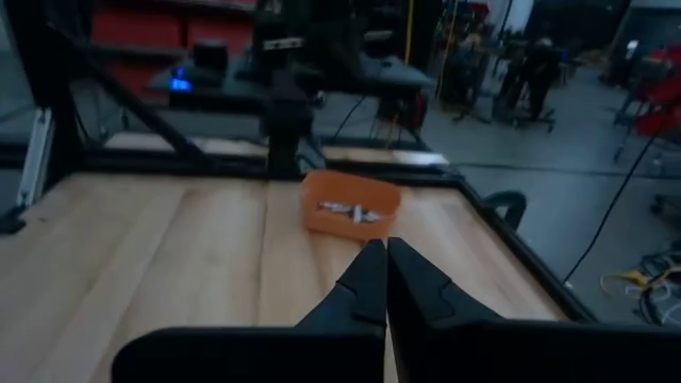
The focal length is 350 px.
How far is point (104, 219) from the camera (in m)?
0.49
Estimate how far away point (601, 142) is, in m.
4.25
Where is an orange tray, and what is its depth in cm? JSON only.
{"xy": [317, 220], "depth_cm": 51.6}
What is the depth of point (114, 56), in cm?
218.0
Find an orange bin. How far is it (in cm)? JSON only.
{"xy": [351, 230], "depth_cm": 51.8}
